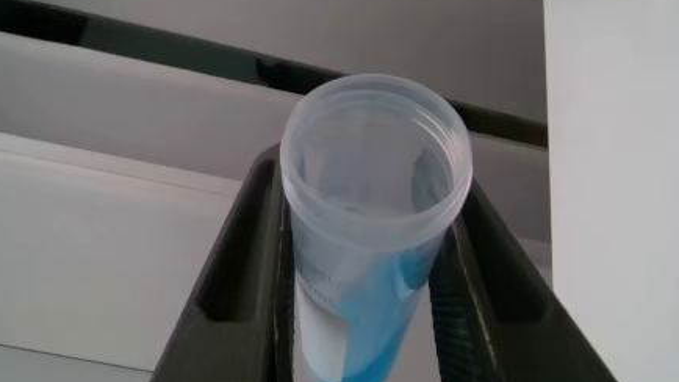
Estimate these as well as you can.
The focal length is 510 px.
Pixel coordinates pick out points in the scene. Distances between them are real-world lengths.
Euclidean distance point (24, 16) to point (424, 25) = 116.8 cm.
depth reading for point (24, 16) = 137.0 cm.
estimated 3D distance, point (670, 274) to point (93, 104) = 98.4 cm.
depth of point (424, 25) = 153.7 cm.
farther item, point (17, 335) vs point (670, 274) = Point (17, 335).
